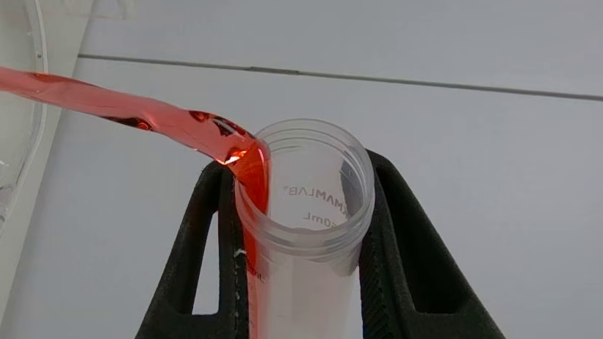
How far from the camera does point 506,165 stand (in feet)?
1.353

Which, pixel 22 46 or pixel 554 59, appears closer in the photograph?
pixel 22 46

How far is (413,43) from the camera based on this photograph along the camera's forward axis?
45.6cm

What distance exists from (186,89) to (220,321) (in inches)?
13.08

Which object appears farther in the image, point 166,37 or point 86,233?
point 166,37

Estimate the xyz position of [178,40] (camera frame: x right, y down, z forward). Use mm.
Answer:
(-113, -118, 433)

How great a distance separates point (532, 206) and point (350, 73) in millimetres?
187

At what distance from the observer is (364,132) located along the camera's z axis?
41.5 cm

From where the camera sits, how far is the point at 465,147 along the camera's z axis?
0.417m

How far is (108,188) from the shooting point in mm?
363

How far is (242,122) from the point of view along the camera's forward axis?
40.5 cm

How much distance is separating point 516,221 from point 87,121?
358 mm

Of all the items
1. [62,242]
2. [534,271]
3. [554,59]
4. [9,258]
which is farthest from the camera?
[554,59]

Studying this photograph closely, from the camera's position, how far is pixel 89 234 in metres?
0.346

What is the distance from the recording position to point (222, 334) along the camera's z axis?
104 millimetres

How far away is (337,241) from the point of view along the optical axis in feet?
0.447

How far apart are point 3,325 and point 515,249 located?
14.99 inches

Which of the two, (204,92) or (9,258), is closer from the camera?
(9,258)

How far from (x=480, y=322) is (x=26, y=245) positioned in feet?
1.090

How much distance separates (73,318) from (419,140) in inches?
12.04

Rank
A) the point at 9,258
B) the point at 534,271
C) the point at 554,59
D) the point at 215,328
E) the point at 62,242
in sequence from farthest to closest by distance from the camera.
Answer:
the point at 554,59
the point at 534,271
the point at 62,242
the point at 9,258
the point at 215,328

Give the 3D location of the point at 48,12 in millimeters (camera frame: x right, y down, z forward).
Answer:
(-188, -117, 342)

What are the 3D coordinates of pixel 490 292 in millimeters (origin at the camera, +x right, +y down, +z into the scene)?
(141, 92, 367)
